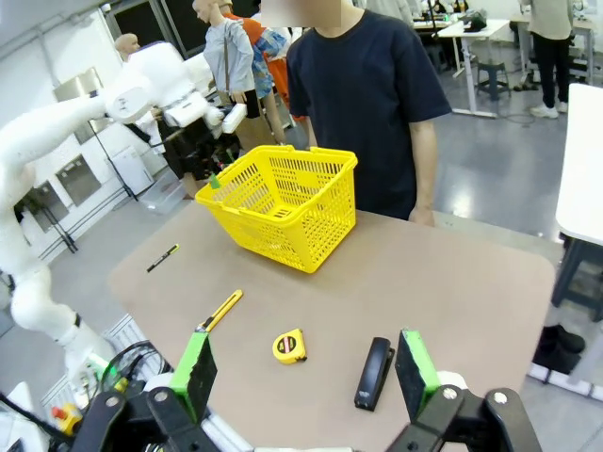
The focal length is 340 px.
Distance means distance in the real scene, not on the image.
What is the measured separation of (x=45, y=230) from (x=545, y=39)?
554.2 centimetres

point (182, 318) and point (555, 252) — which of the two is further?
point (555, 252)

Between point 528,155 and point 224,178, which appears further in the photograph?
point 528,155

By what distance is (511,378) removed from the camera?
1.446 ft

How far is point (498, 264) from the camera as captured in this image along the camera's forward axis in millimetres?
614

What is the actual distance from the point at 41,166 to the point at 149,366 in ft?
11.776

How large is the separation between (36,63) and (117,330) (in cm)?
375.4

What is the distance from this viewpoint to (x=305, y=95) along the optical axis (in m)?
0.927

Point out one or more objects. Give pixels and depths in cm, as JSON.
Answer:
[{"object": "stapler", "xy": [376, 374], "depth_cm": 49.6}]

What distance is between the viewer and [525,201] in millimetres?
1982

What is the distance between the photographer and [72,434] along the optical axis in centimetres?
70.3

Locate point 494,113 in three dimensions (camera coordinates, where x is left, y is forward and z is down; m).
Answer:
(-1.931, 2.915, -1.214)

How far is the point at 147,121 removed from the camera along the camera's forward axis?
2.070m

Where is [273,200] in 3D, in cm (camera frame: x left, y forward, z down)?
(8.3, 99.7, -10.0)

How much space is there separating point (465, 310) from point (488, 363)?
0.383 ft

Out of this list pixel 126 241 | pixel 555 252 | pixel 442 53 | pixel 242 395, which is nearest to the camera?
pixel 242 395

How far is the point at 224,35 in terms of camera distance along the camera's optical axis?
1.916 m

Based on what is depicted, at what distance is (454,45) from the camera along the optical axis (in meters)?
3.858
